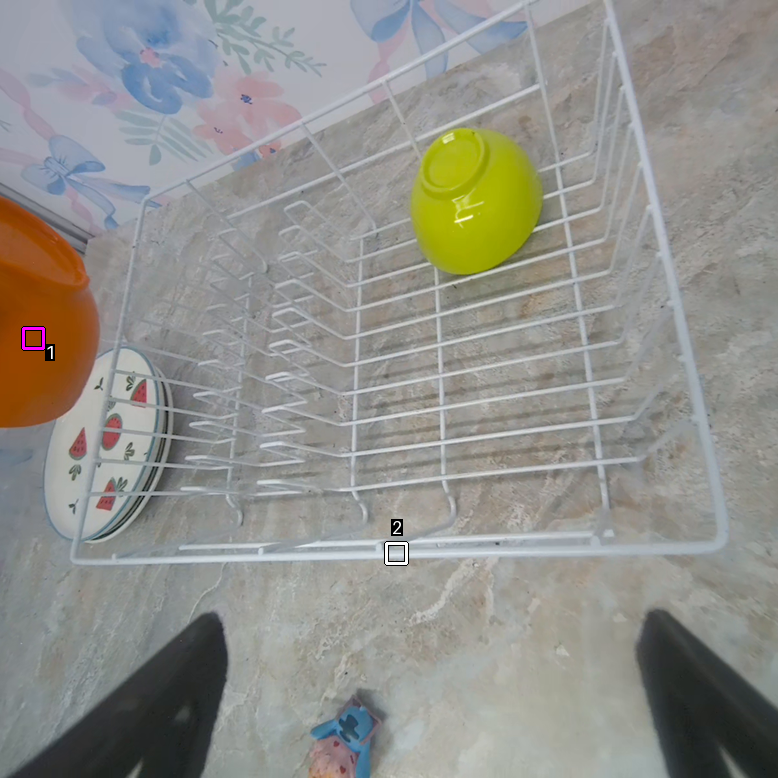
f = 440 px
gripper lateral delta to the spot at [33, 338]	Left by 0.173 m
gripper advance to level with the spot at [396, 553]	0.105 m
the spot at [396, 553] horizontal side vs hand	Left
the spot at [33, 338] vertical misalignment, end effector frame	Up by 0.021 m
